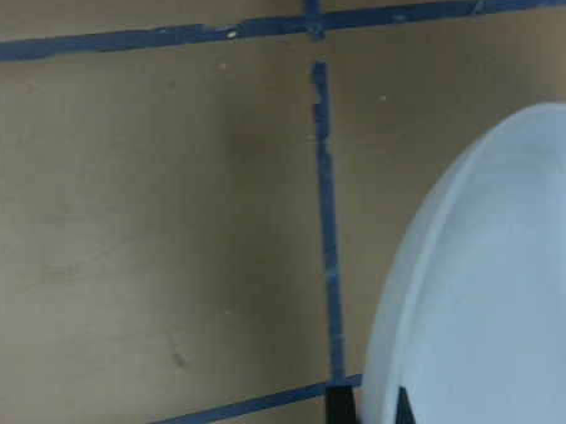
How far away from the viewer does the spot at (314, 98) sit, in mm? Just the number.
349
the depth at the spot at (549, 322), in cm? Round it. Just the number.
24
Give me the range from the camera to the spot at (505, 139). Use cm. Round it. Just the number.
21
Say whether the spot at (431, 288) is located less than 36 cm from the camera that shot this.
yes
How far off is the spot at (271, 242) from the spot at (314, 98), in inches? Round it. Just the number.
4
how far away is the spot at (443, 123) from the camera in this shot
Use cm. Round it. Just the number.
37
